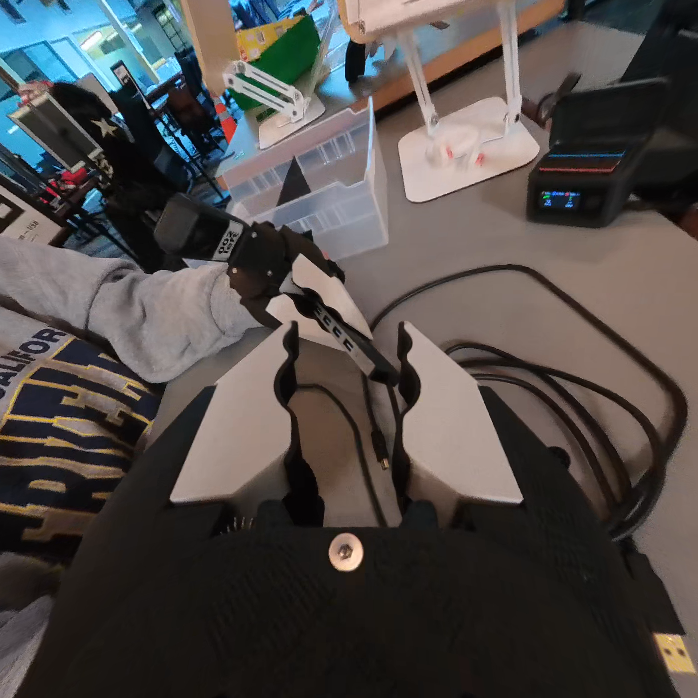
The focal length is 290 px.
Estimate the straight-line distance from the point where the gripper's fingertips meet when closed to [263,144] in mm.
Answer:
725

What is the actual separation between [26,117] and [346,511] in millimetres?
2532

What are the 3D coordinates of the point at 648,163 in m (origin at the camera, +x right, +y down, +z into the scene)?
(0.310, -0.192, 0.303)

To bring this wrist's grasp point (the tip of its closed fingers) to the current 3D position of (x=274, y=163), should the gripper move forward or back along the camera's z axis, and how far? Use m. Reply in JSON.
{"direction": "forward", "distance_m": 0.334}

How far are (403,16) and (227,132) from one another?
10.948 ft

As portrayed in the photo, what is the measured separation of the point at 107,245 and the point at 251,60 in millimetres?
3296

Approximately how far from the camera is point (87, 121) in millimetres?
1777

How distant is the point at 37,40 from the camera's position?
14.071 feet

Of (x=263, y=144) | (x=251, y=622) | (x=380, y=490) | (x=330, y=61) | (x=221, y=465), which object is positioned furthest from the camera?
(x=330, y=61)

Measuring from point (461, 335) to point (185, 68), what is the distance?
14.972ft

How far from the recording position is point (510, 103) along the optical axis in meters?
0.365

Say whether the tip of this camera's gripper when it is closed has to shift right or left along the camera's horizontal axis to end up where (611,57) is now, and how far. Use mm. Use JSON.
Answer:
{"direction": "right", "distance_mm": 371}

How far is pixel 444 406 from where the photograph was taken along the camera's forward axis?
0.085 metres

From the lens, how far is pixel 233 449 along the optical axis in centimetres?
7.3

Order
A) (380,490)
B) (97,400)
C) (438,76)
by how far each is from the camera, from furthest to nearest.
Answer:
(438,76) → (97,400) → (380,490)

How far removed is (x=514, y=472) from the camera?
67mm

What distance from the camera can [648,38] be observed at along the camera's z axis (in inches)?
13.61

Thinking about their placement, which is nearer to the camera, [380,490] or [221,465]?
[221,465]

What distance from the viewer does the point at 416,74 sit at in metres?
0.421

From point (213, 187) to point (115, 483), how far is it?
354.7cm

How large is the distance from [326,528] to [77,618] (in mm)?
40

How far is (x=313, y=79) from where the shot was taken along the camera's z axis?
24.78 inches

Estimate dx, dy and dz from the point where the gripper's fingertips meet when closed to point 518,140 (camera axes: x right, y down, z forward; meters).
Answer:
(0.224, -0.261, 0.233)

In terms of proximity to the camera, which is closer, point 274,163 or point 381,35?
point 381,35

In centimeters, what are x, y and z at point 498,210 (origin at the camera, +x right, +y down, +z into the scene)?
(17.3, -16.1, 34.0)

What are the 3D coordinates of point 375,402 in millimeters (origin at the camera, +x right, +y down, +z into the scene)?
(25, 49, 271)

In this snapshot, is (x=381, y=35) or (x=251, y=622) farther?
(x=381, y=35)
